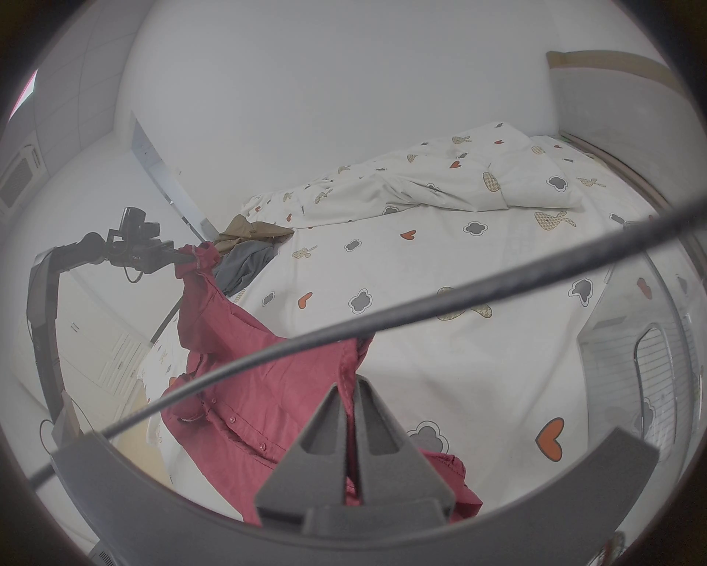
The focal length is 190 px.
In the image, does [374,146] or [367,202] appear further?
[374,146]

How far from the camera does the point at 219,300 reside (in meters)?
0.305

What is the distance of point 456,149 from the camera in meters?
0.573

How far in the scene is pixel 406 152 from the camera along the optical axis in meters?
0.655

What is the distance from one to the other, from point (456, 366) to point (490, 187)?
0.347 m

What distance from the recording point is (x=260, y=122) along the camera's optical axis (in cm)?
86.1

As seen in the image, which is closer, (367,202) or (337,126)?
(367,202)

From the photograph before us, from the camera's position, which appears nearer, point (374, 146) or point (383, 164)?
point (383, 164)

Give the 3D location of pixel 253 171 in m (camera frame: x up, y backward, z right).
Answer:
(0.804, -1.153, -0.717)

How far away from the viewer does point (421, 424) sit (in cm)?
16.8

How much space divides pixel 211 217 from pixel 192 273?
79.15 inches

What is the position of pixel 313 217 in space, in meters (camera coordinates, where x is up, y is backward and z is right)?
(0.256, -0.709, -0.152)

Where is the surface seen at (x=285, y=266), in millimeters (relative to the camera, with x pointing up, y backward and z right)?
(49, -551, -200)

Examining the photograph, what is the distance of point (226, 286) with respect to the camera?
577mm

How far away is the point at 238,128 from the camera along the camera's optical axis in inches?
36.50

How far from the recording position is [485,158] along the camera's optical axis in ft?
1.368

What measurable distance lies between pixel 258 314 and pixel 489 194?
1.927 ft

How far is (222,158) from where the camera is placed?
1149 millimetres

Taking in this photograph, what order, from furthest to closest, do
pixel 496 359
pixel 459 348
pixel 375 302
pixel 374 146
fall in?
1. pixel 374 146
2. pixel 375 302
3. pixel 459 348
4. pixel 496 359

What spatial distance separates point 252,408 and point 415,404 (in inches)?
9.80

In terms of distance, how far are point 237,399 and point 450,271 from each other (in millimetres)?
428

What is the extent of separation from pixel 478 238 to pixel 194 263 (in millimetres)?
541

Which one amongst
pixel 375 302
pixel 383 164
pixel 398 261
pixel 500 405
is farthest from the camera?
pixel 383 164
